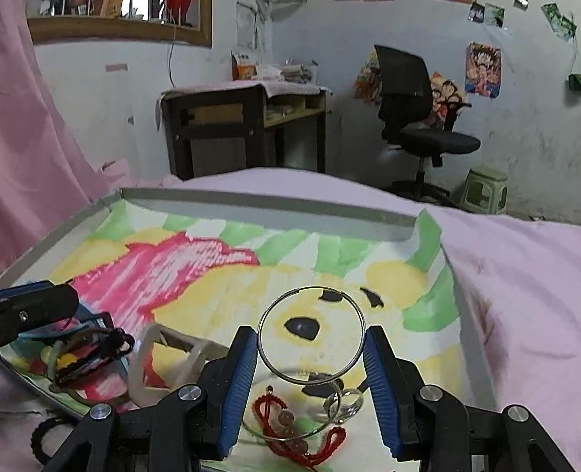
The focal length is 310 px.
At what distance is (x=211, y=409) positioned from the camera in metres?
0.070

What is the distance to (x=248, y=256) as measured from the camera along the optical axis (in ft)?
0.881

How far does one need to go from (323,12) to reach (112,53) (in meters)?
1.512

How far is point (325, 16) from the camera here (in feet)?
5.394

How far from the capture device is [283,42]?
1796mm

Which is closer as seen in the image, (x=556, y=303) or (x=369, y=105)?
(x=556, y=303)

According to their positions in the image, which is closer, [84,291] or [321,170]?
[84,291]

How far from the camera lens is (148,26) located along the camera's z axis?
2.638 ft

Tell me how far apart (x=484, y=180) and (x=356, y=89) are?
0.996 meters

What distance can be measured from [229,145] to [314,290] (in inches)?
47.40

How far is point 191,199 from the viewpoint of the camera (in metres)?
0.328

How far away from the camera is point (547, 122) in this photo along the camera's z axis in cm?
144.0

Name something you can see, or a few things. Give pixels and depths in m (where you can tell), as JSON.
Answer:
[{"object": "large silver hoop", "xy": [310, 333]}, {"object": "tray", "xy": [469, 349], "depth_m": 0.148}]

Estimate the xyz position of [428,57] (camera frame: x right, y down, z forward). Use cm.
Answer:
(86.0, -116.1, 158.1)

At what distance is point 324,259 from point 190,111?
93.8 cm

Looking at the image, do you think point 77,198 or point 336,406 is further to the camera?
point 77,198

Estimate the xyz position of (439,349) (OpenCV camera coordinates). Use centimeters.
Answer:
(9.5, 7.2, 17.0)

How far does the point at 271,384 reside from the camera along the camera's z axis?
155mm
